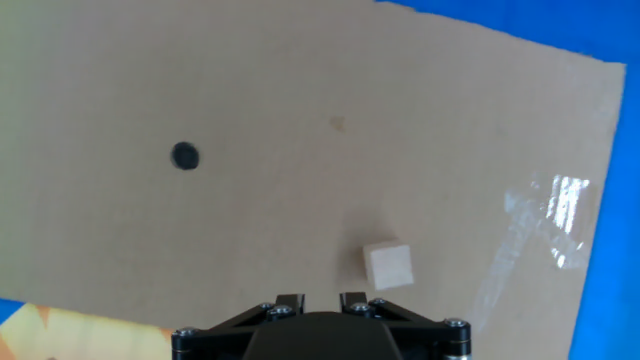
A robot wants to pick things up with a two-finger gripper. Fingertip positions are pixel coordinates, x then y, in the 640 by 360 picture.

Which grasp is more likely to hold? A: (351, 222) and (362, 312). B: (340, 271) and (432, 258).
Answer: B

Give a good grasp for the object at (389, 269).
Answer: [[352, 266], [422, 262]]

